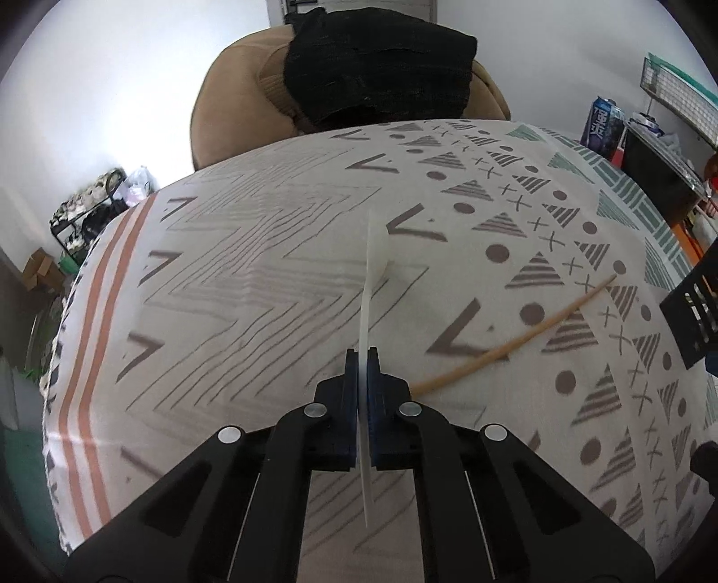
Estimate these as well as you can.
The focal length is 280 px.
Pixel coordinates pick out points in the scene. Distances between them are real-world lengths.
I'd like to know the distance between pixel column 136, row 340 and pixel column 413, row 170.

10.0in

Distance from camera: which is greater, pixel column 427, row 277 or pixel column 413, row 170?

pixel column 413, row 170

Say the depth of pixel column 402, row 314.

5.6in

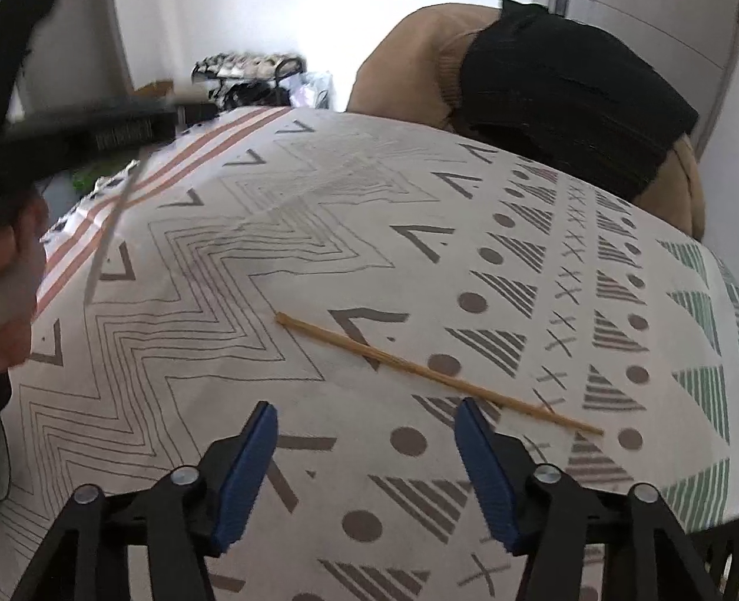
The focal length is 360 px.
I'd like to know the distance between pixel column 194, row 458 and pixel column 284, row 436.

1.9in

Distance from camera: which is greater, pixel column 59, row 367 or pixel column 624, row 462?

pixel column 59, row 367

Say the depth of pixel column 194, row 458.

6.0in

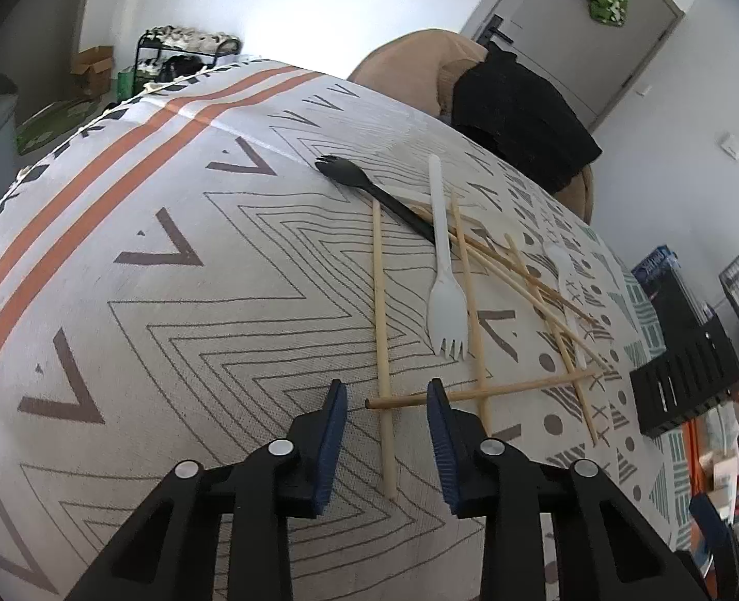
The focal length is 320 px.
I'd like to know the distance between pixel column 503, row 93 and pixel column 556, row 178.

7.2in

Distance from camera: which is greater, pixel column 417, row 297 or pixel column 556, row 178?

pixel column 556, row 178

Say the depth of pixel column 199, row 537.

1.9in

